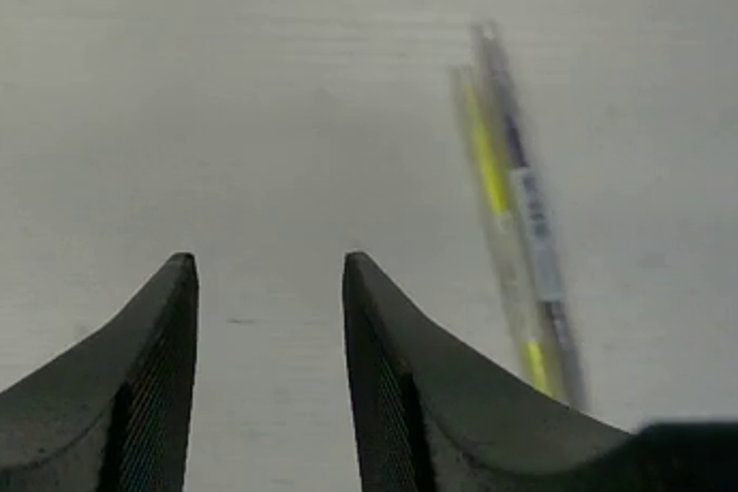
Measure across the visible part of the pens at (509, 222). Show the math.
Real size ≈ 2.2 cm
Edges: (486, 228), (546, 214)
Apparent size = √((546 - 486)² + (228 - 214)²) = 62 px
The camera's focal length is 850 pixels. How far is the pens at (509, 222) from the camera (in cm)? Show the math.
Depth = focal length · real size / apparent size = 850 · 2.2 / 62 = 30.2 cm
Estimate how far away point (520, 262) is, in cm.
30.2
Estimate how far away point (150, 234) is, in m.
0.32
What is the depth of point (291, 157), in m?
0.31
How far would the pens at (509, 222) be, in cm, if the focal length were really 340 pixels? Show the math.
Depth = focal length · real size / apparent size = 340 · 2.2 / 62 = 12.1 cm
